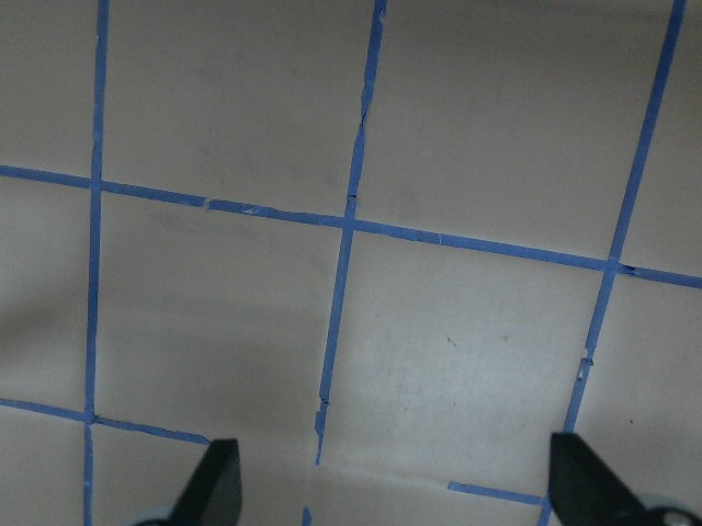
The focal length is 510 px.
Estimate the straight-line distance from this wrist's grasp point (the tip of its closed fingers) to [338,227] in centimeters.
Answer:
32.1

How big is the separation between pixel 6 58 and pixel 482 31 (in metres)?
0.424

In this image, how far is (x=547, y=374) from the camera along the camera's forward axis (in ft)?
1.579

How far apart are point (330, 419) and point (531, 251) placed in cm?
25.3

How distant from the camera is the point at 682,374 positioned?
0.472 metres

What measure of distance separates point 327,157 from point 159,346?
25.1 cm

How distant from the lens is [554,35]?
421 mm

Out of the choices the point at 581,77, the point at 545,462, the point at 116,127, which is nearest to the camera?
the point at 581,77

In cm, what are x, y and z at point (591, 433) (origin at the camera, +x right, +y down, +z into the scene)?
(22.8, 16.8, 49.0)

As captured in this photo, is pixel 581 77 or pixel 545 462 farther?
pixel 545 462

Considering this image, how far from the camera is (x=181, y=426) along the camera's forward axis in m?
0.520

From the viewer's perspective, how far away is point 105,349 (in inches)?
19.99

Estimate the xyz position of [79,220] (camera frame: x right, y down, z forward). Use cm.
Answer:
(-26.4, -3.7, 48.2)

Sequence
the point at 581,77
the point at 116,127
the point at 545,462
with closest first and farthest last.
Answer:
the point at 581,77 → the point at 116,127 → the point at 545,462

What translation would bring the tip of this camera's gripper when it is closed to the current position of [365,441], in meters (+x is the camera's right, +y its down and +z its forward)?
(-0.002, 0.122, 0.349)

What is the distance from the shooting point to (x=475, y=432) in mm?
498

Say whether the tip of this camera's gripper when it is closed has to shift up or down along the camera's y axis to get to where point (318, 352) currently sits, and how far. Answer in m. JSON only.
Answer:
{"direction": "down", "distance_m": 0.030}

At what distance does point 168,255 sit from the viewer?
1.585 feet

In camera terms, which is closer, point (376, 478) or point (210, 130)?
point (210, 130)

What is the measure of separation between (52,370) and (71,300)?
8.2 cm

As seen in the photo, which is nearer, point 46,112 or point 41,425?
point 46,112

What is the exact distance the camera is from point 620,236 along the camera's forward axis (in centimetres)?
45.0

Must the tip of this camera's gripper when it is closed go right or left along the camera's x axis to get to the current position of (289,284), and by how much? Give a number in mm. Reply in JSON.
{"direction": "left", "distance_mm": 75}

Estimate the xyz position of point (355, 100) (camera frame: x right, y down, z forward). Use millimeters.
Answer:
(-1, -139, 442)

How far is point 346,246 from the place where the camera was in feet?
1.539

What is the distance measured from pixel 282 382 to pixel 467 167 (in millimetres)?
272

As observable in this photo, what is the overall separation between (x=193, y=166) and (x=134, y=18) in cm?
13.5
